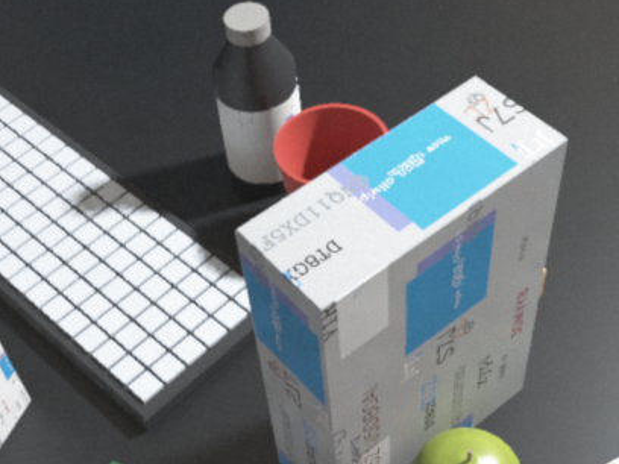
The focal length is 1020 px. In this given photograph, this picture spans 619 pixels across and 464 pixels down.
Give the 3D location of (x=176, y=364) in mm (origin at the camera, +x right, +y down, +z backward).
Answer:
(-87, 87, -665)

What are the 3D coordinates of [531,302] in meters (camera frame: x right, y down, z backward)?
(0.126, 0.040, -0.578)

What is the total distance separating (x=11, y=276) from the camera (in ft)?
2.382

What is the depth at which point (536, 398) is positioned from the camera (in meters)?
0.650

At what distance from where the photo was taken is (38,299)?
2.326ft

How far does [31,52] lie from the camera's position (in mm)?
914

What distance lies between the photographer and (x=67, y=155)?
801 mm

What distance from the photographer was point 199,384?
67.1 cm

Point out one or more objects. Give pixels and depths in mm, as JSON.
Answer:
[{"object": "box", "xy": [401, 291], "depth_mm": 467}, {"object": "keyboard", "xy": [72, 247], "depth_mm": 738}]

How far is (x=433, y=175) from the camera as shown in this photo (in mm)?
476

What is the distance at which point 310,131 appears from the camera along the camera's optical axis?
0.728 metres
